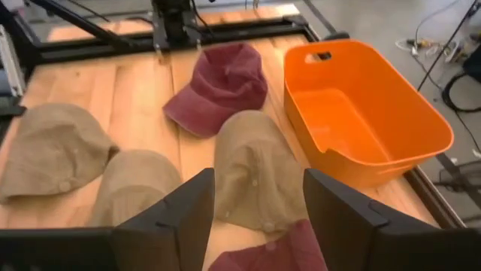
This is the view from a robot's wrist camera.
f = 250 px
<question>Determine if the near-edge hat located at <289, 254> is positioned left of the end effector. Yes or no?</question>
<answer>no</answer>
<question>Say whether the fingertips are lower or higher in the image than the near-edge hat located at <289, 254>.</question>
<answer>higher</answer>
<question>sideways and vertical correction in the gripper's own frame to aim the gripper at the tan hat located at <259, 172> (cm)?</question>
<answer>2.2 to the right; 13.0 down</answer>
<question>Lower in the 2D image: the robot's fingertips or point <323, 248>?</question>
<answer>point <323, 248></answer>
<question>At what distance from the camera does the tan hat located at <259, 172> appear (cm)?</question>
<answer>38.4</answer>
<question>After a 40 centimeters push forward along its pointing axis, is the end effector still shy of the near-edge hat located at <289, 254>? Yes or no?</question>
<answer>no</answer>
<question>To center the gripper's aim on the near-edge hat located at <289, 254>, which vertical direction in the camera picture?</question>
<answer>down</answer>
